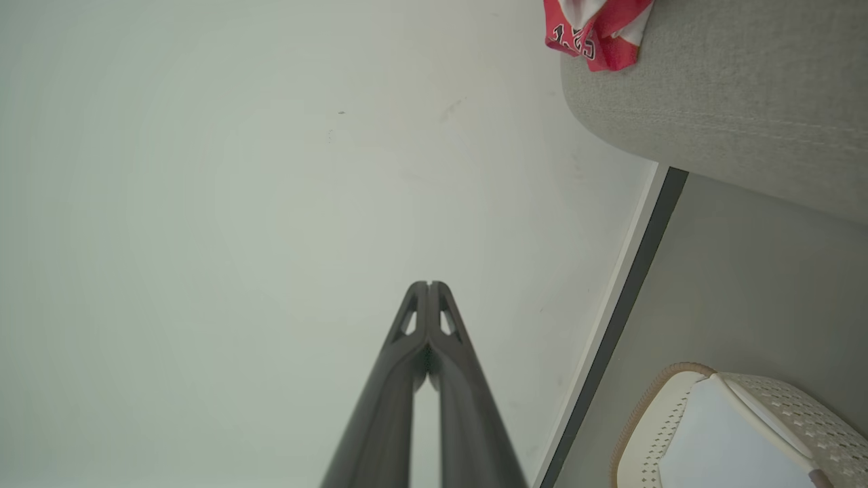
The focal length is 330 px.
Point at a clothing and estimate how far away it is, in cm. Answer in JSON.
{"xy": [597, 28], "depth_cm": 22.0}
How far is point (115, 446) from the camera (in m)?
0.786
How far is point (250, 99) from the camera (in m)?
0.486
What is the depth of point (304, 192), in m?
0.551
